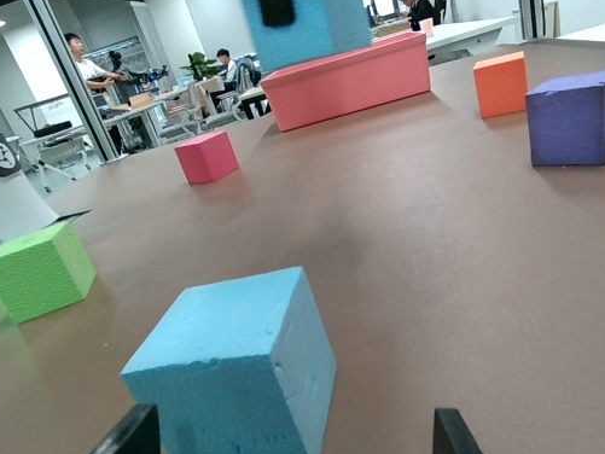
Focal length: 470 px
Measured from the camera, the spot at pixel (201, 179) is 71.1 centimeters away.
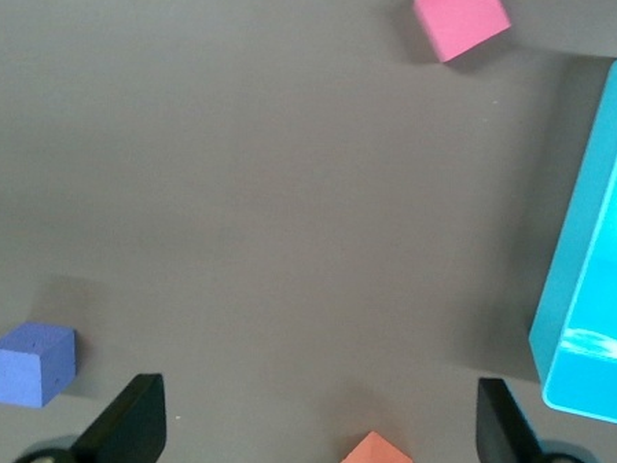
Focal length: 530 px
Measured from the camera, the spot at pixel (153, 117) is 54.8 centimeters away.
